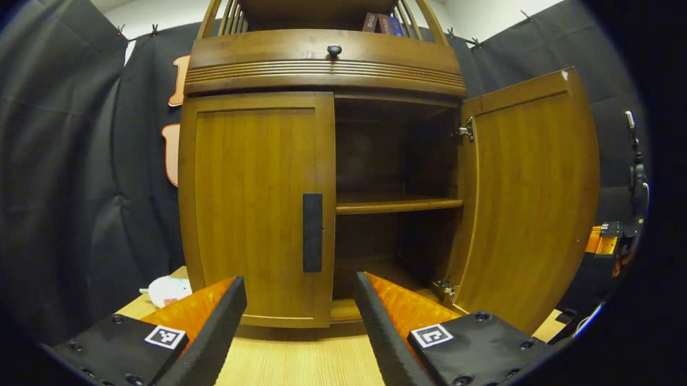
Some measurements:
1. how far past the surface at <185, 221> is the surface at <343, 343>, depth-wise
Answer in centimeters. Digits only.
10.1
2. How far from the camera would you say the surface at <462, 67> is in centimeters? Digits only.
104.0
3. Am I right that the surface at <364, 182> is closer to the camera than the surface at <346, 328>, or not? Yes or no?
No.
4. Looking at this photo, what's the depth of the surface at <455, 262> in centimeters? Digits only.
46.6
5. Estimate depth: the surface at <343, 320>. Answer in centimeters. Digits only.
46.8
